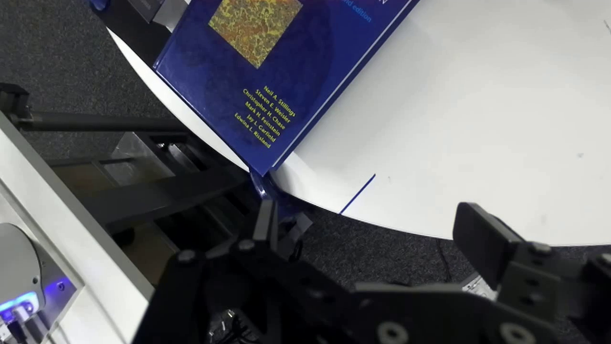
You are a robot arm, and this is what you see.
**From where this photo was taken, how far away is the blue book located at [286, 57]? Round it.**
~32 centimeters.

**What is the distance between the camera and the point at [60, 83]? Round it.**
~154 centimeters.

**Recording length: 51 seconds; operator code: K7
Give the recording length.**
51 seconds

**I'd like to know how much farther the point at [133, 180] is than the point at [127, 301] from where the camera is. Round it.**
~43 centimeters.

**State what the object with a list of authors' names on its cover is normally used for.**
Reading and studying

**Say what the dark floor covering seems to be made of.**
It seems to be made of carpet fibres.

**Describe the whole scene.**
A blue book with yellow author names lies at the edge of a white table with a curved rim, above a dark carpeted floor. Dark gripper parts fill the bottom of the view. At the left is part of another white surface, with a grey device showing a blue light.

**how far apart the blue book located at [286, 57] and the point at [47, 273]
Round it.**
~51 centimeters.

